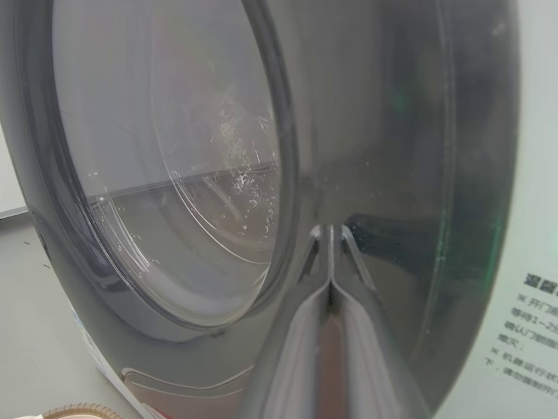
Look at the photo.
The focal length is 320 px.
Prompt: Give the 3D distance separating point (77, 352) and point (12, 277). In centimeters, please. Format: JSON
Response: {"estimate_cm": 36.2}

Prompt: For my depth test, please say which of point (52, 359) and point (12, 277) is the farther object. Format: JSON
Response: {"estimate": "point (12, 277)"}

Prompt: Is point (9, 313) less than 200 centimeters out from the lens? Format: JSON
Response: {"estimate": true}

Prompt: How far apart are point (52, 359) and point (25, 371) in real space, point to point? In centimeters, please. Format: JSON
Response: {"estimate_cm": 4.4}

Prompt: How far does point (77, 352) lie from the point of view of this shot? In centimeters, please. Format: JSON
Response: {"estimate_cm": 65.7}

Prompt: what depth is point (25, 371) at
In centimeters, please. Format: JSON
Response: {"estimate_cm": 60.9}

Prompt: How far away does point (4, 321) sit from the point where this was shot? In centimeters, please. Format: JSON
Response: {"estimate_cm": 71.9}

